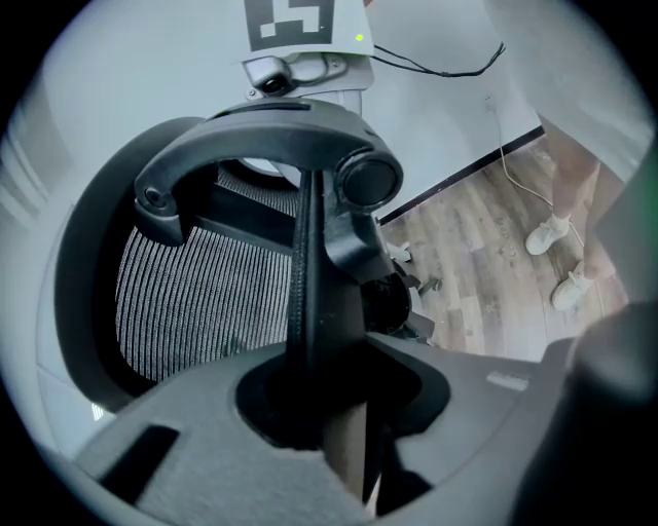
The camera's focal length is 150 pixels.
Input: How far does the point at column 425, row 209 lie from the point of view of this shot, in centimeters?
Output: Somewhere near 103.2cm.
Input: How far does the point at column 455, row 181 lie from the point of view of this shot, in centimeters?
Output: Somewhere near 83.4cm.
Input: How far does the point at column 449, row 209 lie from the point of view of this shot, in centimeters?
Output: Somewhere near 87.5cm.
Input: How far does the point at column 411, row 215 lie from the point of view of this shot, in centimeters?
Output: Somewhere near 112.9cm.
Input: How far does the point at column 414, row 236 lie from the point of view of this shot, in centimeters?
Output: Somewhere near 107.8cm.
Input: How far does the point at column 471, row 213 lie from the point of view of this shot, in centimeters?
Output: Somewhere near 75.0cm.
